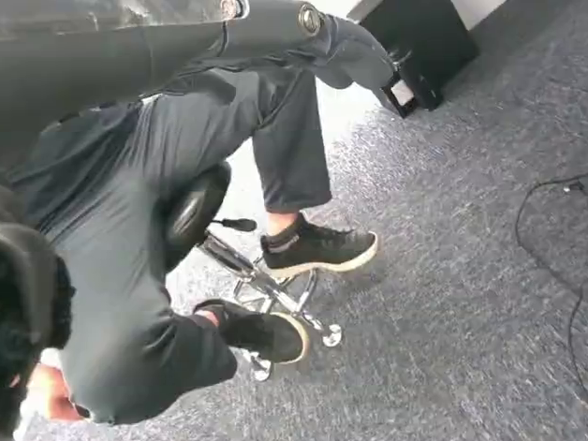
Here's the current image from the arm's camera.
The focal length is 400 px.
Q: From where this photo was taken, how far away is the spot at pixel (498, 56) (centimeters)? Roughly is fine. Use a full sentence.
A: The range from the camera to the spot at pixel (498, 56) is 122 centimeters.
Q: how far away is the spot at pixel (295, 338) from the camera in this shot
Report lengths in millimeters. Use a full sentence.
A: The spot at pixel (295, 338) has a depth from the camera of 834 millimeters.
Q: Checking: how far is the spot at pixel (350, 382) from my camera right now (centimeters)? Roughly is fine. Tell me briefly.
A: The spot at pixel (350, 382) sits 80 centimeters from the camera.
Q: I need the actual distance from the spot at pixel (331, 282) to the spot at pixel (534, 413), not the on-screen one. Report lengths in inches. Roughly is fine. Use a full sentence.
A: The estimated distance from the spot at pixel (534, 413) to the spot at pixel (331, 282) is 21 inches.
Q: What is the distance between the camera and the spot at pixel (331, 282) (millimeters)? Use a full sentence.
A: The spot at pixel (331, 282) lies at roughly 1033 millimeters from the camera.
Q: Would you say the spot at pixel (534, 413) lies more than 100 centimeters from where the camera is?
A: no
